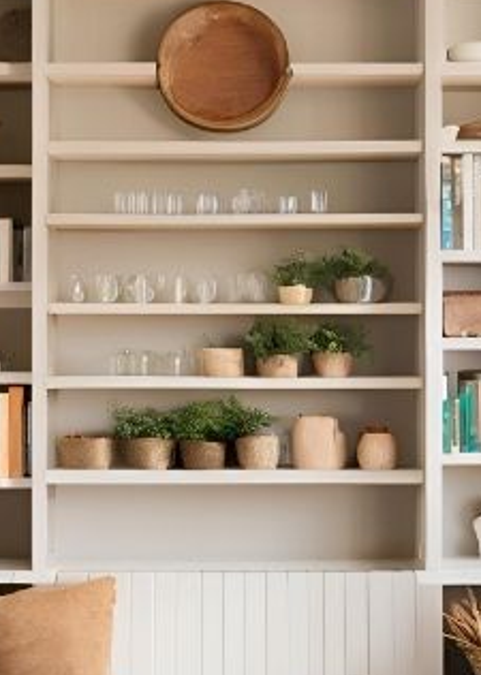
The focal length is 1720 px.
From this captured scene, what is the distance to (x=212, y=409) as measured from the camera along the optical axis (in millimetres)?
4753

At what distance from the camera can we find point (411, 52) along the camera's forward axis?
498 cm

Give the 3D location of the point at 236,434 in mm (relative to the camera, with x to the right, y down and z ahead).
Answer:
(-12, 271, 4778)

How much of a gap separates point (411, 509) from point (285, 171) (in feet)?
3.41

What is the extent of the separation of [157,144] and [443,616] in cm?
152

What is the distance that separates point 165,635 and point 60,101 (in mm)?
1553

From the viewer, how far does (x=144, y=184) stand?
4.97m

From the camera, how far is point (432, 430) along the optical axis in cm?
468

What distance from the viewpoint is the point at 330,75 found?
476 centimetres

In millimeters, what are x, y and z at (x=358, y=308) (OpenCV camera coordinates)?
(322, -79, 4726)

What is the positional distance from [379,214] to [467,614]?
3.70 feet

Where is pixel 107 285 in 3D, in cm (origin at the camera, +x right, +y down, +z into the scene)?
(-37, -14, 477)

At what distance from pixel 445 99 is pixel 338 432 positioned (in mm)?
1009

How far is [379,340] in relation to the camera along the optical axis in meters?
4.99

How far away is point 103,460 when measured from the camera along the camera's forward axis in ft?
15.5

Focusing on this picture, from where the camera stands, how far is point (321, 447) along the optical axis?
4.76m

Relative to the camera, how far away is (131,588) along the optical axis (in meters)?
4.64

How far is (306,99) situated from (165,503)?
4.04ft
